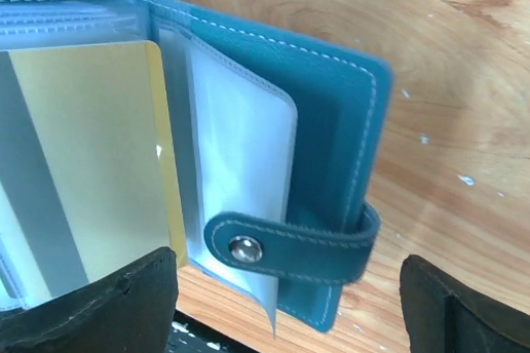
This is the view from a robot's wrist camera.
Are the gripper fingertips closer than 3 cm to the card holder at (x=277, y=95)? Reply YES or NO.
NO.
